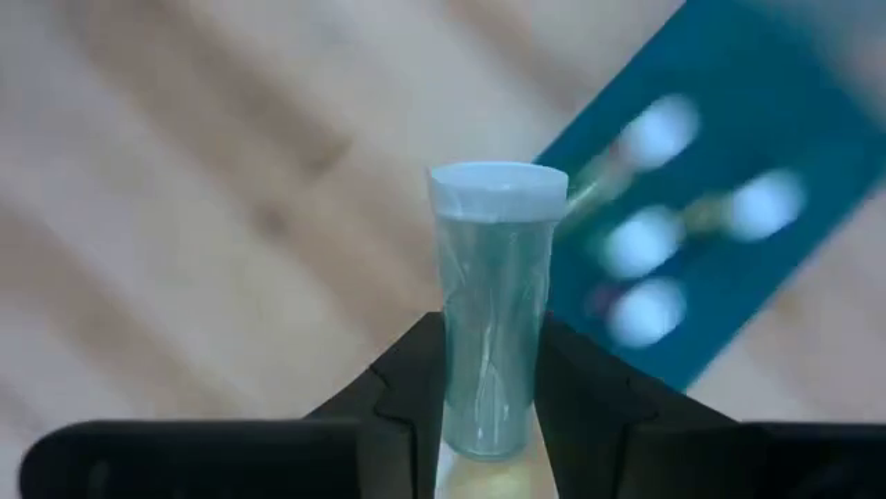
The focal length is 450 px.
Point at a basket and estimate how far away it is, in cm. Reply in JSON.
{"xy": [720, 165], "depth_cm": 26.6}
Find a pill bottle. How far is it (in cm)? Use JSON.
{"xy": [494, 319], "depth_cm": 9.5}
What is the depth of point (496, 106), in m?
0.275
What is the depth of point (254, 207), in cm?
27.5
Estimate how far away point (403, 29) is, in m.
0.275
